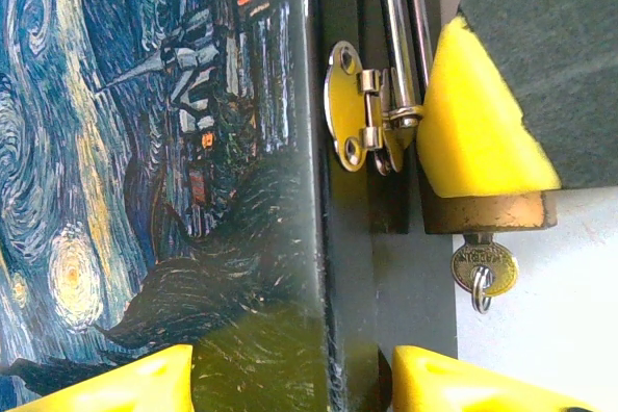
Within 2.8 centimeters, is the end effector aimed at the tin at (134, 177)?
Nope.

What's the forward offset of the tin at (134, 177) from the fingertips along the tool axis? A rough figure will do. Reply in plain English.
Moving straight along its axis, the tool tip reaches the level of the tin at (134, 177) after 1 inch.

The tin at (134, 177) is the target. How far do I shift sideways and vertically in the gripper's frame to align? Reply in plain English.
The alignment correction needed for the tin at (134, 177) in the end effector's frame is 3.9 centimeters to the left and 3.9 centimeters up.

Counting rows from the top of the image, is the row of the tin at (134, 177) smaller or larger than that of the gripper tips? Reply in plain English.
The row number is smaller for the tin at (134, 177).

